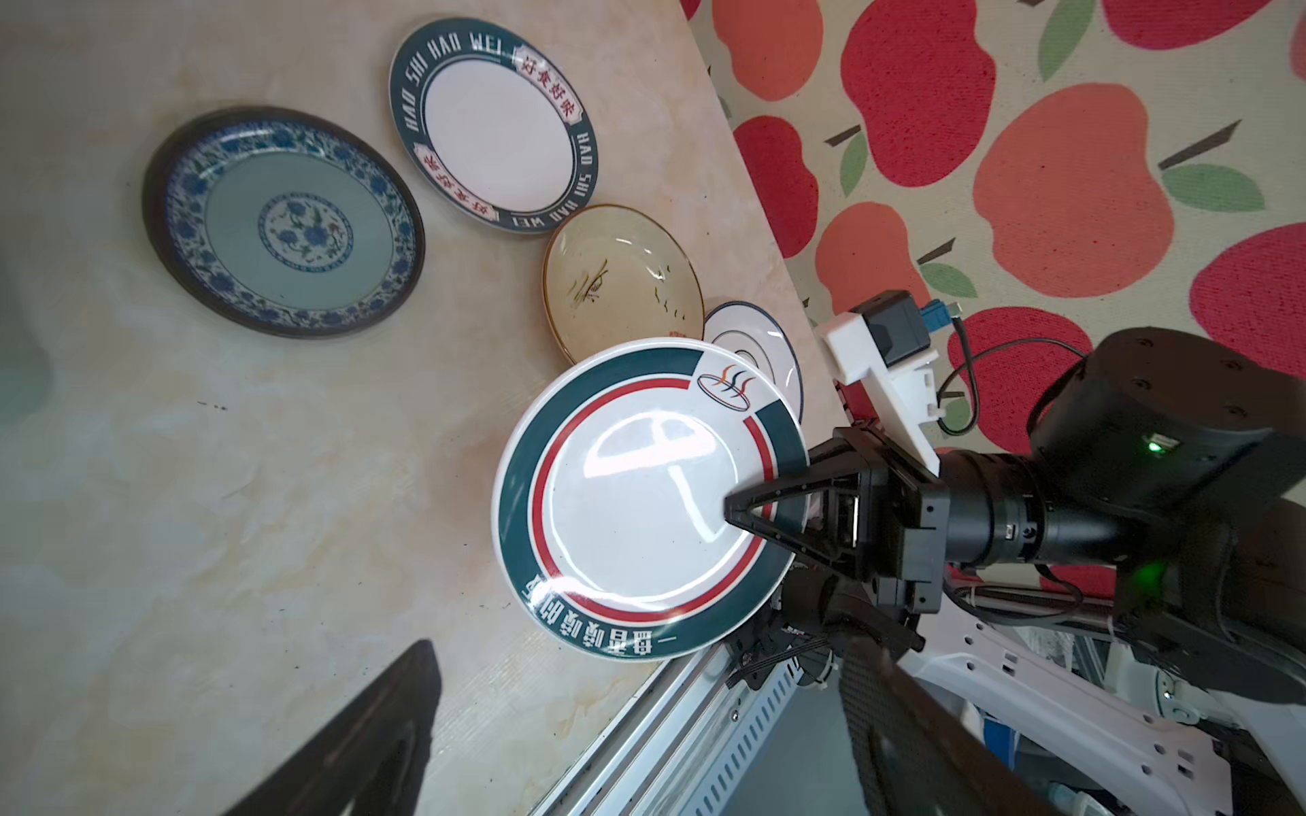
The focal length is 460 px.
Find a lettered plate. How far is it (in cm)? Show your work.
Location: (664, 423)
Opposite edges: (620, 658), (672, 338)
Size in pixels = sqrt((672 - 620)^2 + (658 - 338)^2) = 324 px
True size: about 17.2 cm
Depth = focal length * true size / size in pixels = 460 * 17.2 / 324 = 24.4 cm
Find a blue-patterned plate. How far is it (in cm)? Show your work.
Location: (283, 222)
Opposite edges: (234, 320), (332, 124)
Size in pixels = sqrt((332 - 234)^2 + (320 - 124)^2) = 219 px
True size: about 14.8 cm
Depth = focal length * true size / size in pixels = 460 * 14.8 / 219 = 31.1 cm
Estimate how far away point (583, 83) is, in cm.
47.8
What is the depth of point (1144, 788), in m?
0.323
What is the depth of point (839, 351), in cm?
23.9
